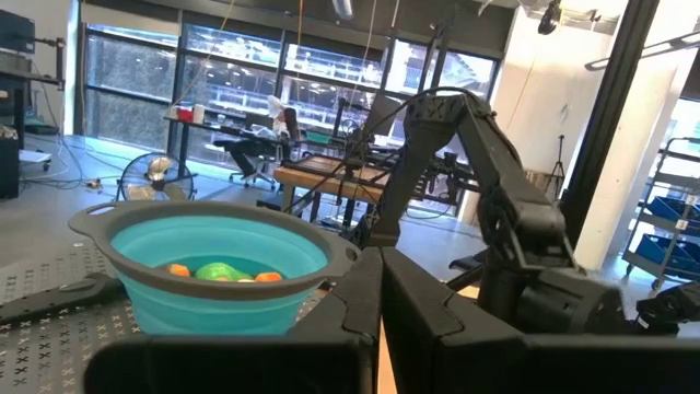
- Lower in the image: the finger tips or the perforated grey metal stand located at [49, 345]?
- The perforated grey metal stand located at [49, 345]
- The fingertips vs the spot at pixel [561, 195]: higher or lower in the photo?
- Lower
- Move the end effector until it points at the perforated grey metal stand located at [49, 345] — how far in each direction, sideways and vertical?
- Left: 23.1 cm, down: 13.1 cm
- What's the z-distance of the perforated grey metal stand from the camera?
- 25.5 cm
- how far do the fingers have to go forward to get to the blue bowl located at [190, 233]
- 24.6 cm
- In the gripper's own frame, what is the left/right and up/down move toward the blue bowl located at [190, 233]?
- Left: 18.4 cm, down: 10.7 cm
